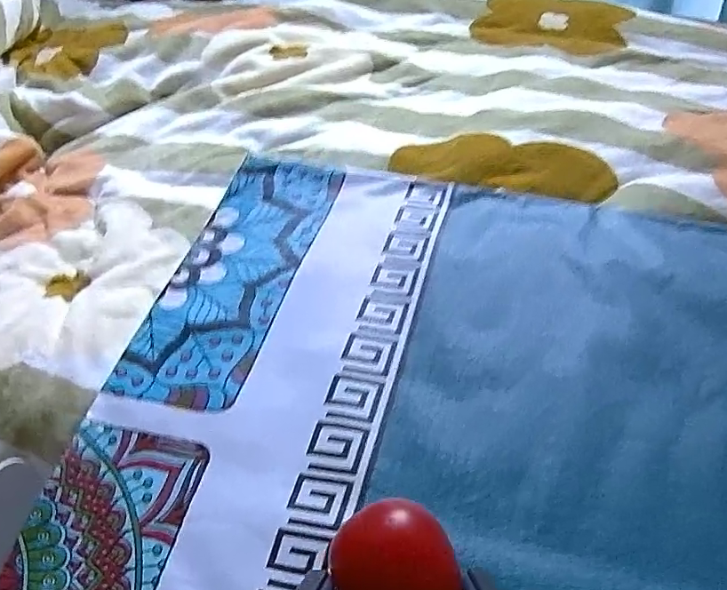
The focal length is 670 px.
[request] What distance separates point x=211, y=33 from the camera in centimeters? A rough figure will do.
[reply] Approximately 106 centimetres.
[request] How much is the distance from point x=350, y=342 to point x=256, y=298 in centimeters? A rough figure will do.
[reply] Approximately 6 centimetres.
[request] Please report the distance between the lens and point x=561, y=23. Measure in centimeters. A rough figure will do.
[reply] Approximately 106 centimetres.
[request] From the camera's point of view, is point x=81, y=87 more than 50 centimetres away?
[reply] Yes.
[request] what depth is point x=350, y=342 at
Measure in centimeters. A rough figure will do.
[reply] Approximately 30 centimetres.
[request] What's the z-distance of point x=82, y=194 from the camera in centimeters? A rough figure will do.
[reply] Approximately 83 centimetres.
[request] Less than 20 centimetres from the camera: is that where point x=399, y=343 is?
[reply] No.
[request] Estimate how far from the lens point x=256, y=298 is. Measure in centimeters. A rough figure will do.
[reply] Approximately 32 centimetres.
